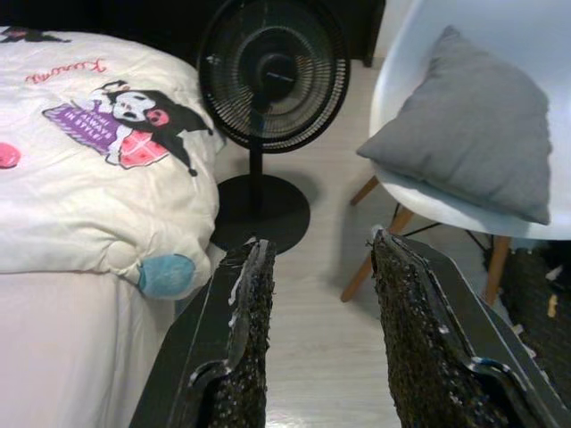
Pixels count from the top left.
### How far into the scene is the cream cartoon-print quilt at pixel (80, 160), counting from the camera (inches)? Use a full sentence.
The camera sees the cream cartoon-print quilt at pixel (80, 160) at a depth of 20.4 inches.

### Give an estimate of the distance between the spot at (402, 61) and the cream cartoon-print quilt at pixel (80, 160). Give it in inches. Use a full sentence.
As the crow flies, the spot at (402, 61) to the cream cartoon-print quilt at pixel (80, 160) is 25.5 inches.

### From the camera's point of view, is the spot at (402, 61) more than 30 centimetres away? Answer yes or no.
Yes

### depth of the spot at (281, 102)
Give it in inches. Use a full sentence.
Along the camera's viewing axis, the spot at (281, 102) is 32.0 inches out.

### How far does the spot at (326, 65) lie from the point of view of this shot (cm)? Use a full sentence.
The depth of the spot at (326, 65) is 80.1 centimetres.

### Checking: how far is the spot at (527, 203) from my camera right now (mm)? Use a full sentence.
The distance from the camera to the spot at (527, 203) is 551 millimetres.

